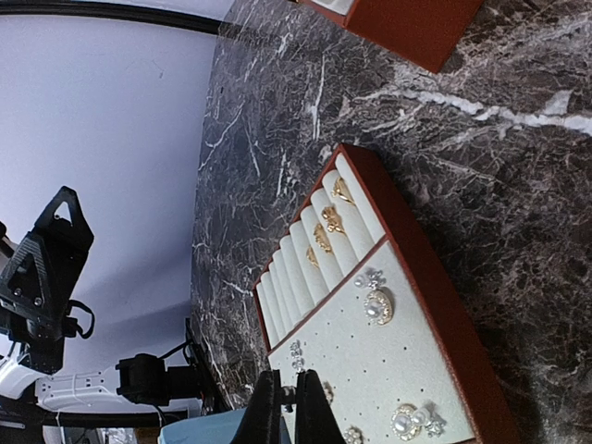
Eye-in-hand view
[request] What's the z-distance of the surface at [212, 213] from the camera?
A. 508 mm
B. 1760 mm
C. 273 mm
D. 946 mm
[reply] A. 508 mm
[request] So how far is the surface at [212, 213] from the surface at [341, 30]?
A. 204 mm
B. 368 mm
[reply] B. 368 mm
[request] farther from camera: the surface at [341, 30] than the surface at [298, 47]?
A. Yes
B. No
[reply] B. No
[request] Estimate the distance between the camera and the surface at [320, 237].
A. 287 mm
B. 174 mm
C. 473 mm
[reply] B. 174 mm
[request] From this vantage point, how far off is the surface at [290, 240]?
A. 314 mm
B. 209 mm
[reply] B. 209 mm
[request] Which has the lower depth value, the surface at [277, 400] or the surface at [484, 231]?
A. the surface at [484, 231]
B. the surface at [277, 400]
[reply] B. the surface at [277, 400]
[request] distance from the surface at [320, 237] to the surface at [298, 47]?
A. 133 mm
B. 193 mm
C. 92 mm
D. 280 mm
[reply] B. 193 mm
